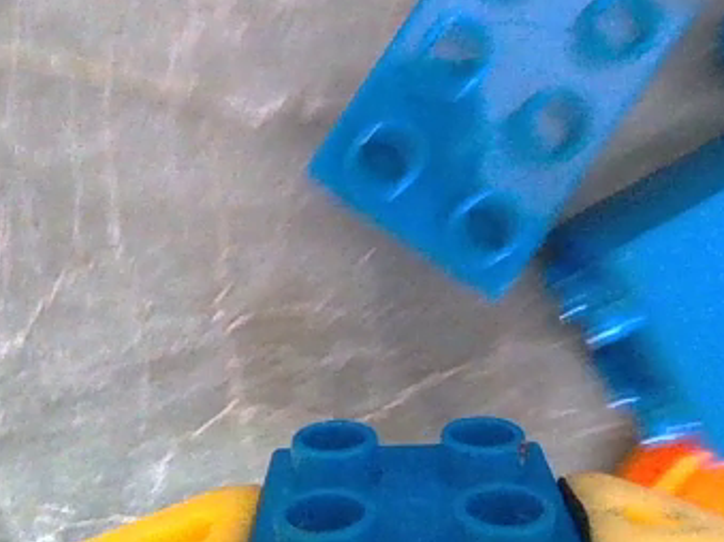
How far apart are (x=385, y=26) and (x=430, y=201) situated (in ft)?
0.110

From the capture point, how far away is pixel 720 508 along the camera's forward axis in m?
0.126

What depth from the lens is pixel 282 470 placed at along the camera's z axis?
0.307ft

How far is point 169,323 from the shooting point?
0.443 ft

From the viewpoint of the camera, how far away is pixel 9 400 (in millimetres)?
137

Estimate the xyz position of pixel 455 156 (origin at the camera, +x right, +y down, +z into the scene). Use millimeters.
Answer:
(13, -15, 110)

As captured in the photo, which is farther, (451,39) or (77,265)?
(77,265)

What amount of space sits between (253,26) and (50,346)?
0.194 ft

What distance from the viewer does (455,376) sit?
0.136 meters

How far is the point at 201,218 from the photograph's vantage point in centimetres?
13.3

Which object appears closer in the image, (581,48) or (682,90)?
(581,48)

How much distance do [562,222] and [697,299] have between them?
0.105 feet

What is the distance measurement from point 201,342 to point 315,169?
3.9 cm

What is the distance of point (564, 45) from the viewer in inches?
4.26

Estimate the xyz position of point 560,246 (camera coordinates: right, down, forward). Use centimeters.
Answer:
(2.9, -0.4, 12.3)

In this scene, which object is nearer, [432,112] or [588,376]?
[432,112]

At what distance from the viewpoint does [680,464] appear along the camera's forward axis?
125 mm

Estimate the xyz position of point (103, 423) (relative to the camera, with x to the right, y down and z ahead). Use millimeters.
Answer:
(-41, 24, 138)

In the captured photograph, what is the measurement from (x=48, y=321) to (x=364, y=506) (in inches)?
3.03

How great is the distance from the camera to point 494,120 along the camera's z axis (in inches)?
4.30
